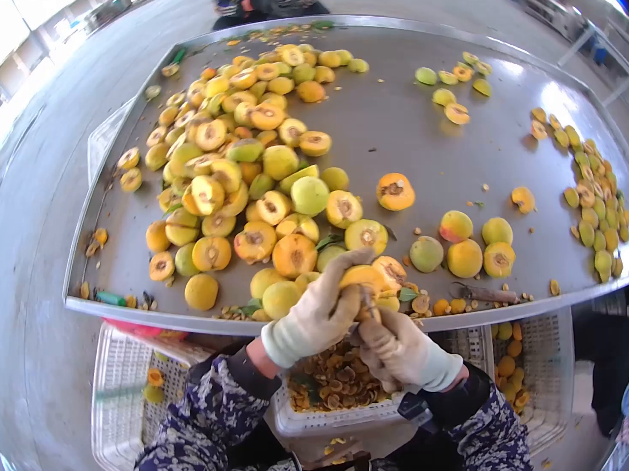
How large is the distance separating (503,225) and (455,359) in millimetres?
309

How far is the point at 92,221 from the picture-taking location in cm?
51.0

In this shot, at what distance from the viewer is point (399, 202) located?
43.9 centimetres

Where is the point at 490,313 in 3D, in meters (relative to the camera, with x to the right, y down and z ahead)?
(0.294, 0.125, 0.349)

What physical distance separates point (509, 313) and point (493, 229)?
0.529 feet

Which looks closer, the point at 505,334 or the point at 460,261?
the point at 460,261

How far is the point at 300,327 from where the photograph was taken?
263mm

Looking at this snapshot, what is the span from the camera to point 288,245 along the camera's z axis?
408 mm

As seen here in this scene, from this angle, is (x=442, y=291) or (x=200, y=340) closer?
(x=442, y=291)

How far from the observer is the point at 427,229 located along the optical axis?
44.8cm

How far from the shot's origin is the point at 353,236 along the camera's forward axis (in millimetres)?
417

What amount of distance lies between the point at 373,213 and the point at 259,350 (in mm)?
317

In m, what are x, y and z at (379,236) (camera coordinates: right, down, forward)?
(0.104, 0.002, 0.410)

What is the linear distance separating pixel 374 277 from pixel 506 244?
30.8 cm

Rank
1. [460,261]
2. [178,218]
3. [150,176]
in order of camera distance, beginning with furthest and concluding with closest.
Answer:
[150,176] → [178,218] → [460,261]

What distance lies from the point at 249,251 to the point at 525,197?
0.58 m

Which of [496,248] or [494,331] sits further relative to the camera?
[494,331]

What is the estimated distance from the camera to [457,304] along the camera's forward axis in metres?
0.39

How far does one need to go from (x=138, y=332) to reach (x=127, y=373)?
0.32m

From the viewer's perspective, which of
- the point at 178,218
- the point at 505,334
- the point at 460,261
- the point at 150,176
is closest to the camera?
the point at 460,261

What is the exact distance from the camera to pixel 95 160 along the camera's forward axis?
84.8 centimetres

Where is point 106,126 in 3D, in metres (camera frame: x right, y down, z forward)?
(-1.055, -0.583, 0.943)

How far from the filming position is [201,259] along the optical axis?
413 millimetres
